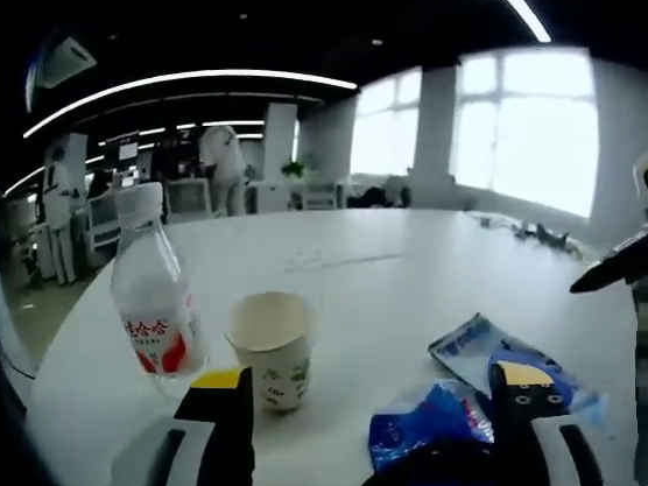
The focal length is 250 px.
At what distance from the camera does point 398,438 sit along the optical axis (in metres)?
0.129

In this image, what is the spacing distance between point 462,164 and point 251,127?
4771mm

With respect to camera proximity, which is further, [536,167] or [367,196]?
[367,196]

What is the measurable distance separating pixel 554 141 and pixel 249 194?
3.381 meters

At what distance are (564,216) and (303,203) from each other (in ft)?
9.971

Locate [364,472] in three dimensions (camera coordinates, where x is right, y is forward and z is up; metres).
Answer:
(0.019, 0.112, -0.154)

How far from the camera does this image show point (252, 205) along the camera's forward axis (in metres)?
3.046

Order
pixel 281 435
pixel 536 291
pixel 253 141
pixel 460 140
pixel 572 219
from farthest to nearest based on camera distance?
pixel 253 141
pixel 460 140
pixel 572 219
pixel 536 291
pixel 281 435

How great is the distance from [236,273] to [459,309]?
384 millimetres

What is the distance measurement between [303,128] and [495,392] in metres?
6.887

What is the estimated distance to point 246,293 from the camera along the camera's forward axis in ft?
1.202

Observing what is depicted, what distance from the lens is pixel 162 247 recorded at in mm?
126

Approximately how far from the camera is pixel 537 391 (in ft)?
0.176

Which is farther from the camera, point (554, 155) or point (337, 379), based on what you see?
point (554, 155)

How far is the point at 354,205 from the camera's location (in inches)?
110.46

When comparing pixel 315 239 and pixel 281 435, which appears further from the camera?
pixel 315 239

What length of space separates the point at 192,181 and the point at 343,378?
2.155 meters

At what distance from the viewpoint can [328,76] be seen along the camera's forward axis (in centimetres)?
375.3

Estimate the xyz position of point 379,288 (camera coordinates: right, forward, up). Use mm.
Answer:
(89, 390, -74)

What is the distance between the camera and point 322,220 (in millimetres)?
881

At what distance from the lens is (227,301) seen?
34.0cm

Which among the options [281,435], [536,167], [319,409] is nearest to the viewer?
[281,435]

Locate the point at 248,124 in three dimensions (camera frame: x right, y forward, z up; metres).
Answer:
(-1.871, 5.231, 2.811)
